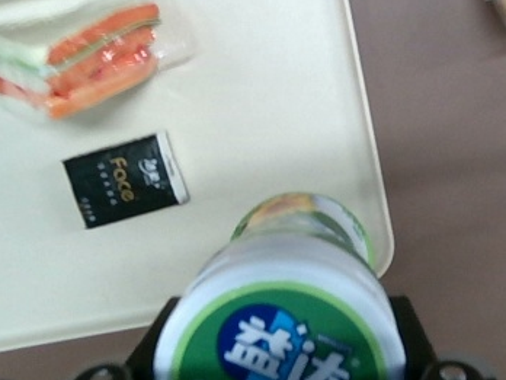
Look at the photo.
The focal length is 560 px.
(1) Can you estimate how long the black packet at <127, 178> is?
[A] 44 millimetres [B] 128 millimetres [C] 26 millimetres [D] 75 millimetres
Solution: [D]
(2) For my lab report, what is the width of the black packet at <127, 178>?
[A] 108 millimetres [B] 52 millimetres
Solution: [B]
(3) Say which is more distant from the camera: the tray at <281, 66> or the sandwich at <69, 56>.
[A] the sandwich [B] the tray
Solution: [B]
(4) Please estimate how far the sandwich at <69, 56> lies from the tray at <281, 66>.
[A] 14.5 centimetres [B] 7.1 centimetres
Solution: [A]
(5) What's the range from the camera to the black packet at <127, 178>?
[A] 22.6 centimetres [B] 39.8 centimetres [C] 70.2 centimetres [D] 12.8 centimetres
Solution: [B]
